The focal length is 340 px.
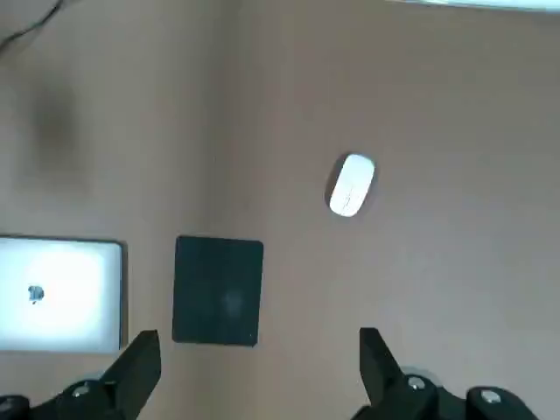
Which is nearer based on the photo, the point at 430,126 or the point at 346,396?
the point at 430,126

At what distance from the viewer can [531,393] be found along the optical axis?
0.672 metres

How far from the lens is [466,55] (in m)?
0.610

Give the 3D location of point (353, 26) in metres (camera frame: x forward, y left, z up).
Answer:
(0.602, -0.130, 0.331)

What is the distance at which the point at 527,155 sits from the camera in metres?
0.629

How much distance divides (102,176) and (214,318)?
0.335 meters

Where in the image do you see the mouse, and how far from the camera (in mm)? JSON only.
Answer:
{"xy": [352, 184], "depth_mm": 606}

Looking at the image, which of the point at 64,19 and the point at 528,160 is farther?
the point at 528,160

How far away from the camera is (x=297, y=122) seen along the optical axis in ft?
2.020

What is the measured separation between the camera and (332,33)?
1.976 ft

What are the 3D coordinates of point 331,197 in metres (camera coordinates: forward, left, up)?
(0.628, -0.093, 0.026)

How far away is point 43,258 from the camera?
0.620 metres

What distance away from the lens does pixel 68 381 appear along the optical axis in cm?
65.0

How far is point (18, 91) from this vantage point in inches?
23.64

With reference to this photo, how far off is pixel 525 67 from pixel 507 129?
0.376 ft

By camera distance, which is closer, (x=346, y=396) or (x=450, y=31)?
(x=450, y=31)

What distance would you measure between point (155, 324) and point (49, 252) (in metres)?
0.235

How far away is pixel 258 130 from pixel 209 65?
14.5 cm
